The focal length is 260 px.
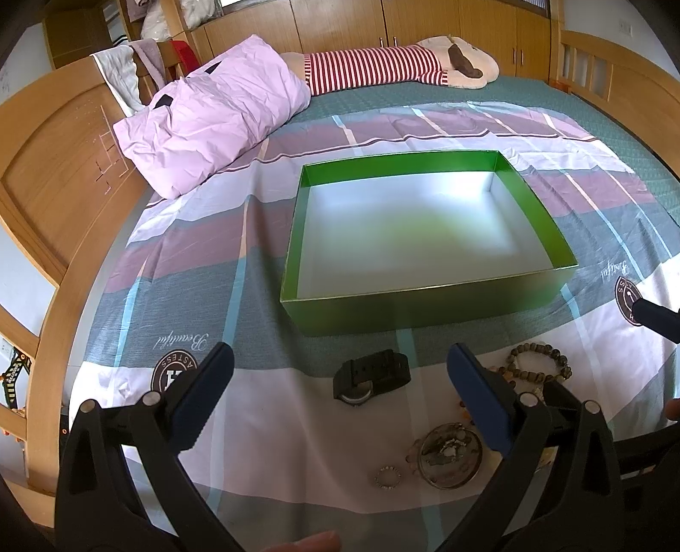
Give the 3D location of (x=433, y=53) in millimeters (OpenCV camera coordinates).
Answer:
(354, -836, 676)

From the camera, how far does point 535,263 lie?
248mm

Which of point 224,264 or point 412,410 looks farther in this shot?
point 224,264

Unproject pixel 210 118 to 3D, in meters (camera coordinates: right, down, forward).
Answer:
(-0.292, -0.353, 0.463)

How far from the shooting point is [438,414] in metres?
0.192

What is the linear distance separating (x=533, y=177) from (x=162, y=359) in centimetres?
63.3

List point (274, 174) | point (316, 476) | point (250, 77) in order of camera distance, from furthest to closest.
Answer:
point (250, 77) > point (274, 174) > point (316, 476)

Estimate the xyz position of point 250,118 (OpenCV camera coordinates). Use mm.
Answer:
(-210, -367, 511)

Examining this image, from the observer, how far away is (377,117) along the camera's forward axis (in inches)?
22.05

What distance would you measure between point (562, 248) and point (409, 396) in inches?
8.18

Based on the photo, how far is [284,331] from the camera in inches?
10.32

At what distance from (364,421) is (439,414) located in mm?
65

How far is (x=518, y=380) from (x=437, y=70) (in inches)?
39.63

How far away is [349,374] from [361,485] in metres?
0.103

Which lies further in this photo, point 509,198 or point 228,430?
point 509,198

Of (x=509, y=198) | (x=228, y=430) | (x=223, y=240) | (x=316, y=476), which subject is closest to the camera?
(x=316, y=476)

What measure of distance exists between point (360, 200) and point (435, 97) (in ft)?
1.907

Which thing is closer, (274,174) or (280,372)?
(280,372)

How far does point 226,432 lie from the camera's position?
0.671 feet

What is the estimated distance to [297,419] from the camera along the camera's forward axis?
0.684ft

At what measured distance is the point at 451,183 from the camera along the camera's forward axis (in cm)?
33.1

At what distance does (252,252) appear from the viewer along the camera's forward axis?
0.324m

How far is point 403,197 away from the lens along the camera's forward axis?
0.354 m
